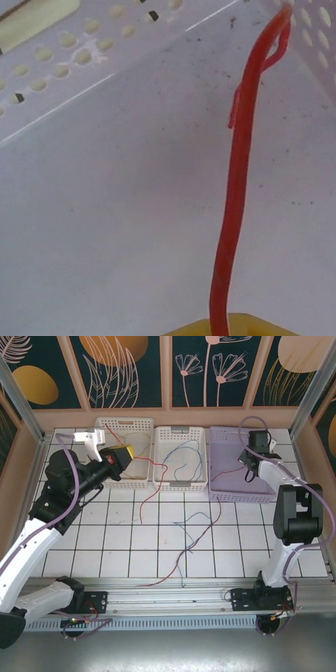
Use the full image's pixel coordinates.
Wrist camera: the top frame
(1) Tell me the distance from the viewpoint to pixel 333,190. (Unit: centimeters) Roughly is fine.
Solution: 19cm.
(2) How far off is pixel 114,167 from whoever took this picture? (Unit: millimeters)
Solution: 233mm.
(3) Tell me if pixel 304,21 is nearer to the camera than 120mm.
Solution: No.
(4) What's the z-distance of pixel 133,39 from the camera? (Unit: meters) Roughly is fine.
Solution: 0.24m.
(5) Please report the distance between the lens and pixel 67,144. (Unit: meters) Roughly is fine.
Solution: 0.25m.
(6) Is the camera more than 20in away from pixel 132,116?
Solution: No.
